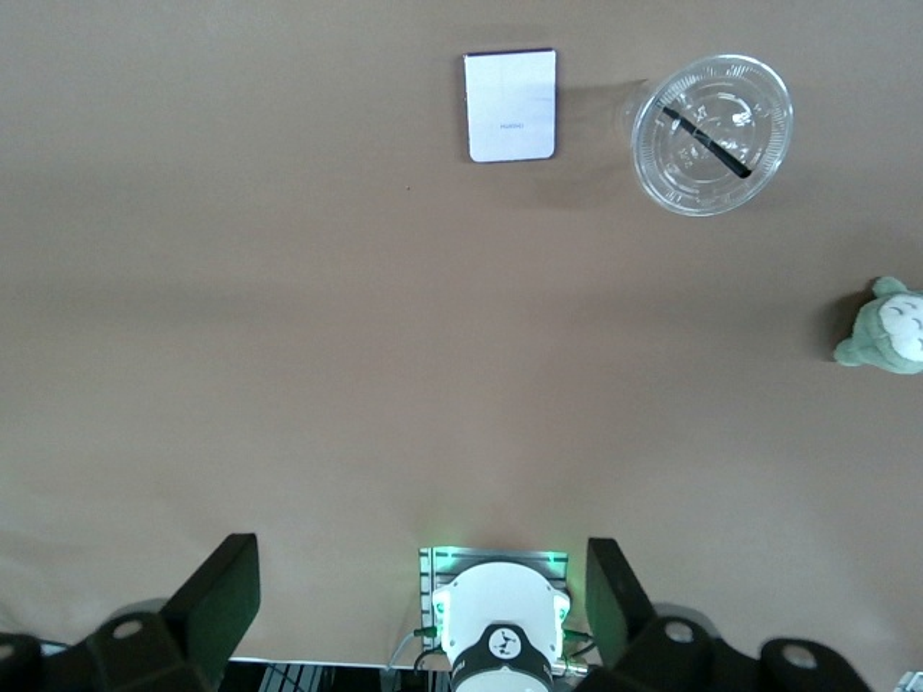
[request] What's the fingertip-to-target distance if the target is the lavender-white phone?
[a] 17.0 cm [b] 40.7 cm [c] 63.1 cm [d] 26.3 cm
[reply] b
